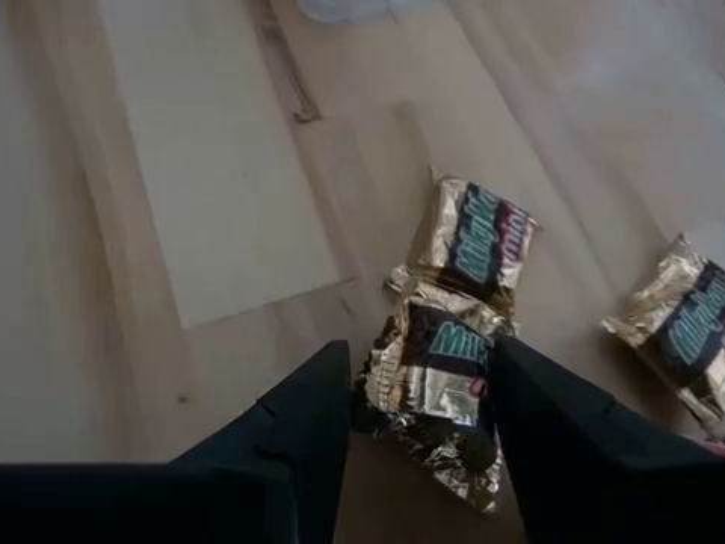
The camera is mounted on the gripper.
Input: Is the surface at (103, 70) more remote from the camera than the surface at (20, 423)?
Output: Yep.
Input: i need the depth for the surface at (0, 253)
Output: Approximately 12.0 cm.
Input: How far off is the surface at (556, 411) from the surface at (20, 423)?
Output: Approximately 10.9 cm.
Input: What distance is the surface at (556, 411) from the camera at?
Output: Approximately 7.2 cm.
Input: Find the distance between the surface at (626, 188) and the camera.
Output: Approximately 15.1 cm.
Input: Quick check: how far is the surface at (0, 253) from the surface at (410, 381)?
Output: Approximately 10.4 cm.
